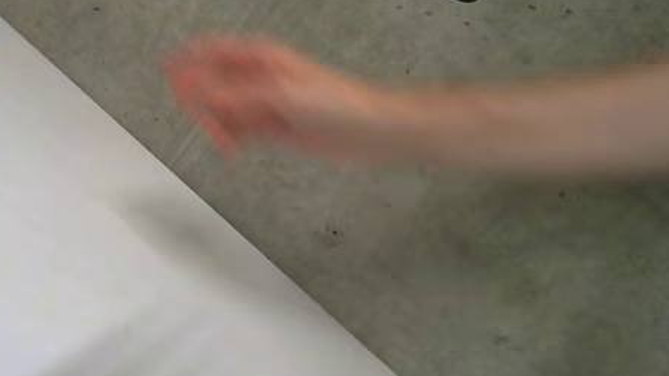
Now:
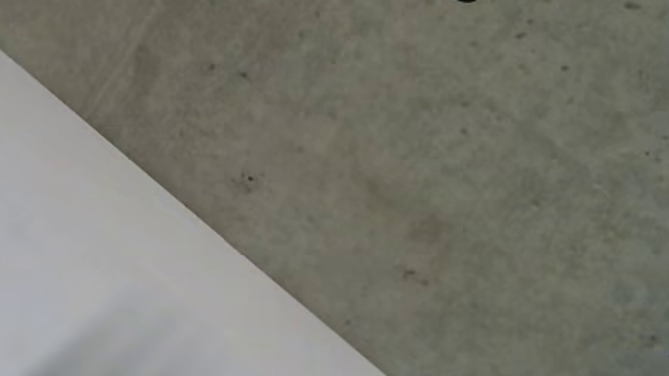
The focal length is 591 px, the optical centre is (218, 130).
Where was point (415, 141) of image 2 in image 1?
[510, 201]
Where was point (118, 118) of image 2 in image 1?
[202, 167]
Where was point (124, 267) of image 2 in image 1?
[216, 323]
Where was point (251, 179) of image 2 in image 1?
[335, 233]
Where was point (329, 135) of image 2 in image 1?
[418, 192]
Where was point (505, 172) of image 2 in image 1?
[608, 238]
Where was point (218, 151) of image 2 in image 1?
[302, 203]
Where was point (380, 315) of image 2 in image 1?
out of view
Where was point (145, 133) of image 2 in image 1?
[229, 183]
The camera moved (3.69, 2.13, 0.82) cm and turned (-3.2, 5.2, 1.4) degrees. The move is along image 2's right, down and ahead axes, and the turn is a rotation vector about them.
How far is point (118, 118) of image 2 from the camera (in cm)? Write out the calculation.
Same point in image 1: (202, 167)
Lens distortion: small
Corrected for the turn = (202, 167) rotated by (3.2, -5.2, -1.4) degrees = (149, 135)
Parallax in x = 149 - 118 = 31 px
Pixels from centre = 149 - 218 = -69 px
Depth = (focal length × move right - pixels from centre × move ahead) / parallax = (591 × 3.69 - (-69) × 0.82) / 31 = (2180.79 - (-56.58)) / 31 = 2237.37 / 31 = 72.2 cm
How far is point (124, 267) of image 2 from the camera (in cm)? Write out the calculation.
Same point in image 1: (216, 323)
Lens distortion: small
Corrected for the turn = (216, 323) rotated by (3.2, -5.2, -1.4) degrees = (167, 288)
Parallax in x = 167 - 124 = 43 px
Pixels from centre = 167 - 218 = -51 px
Depth = (focal length × move right - pixels from centre × move ahead) / parallax = (591 × 3.69 - (-51) × 0.82) / 43 = (2180.79 - (-41.82)) / 43 = 2222.61 / 43 = 51.7 cm
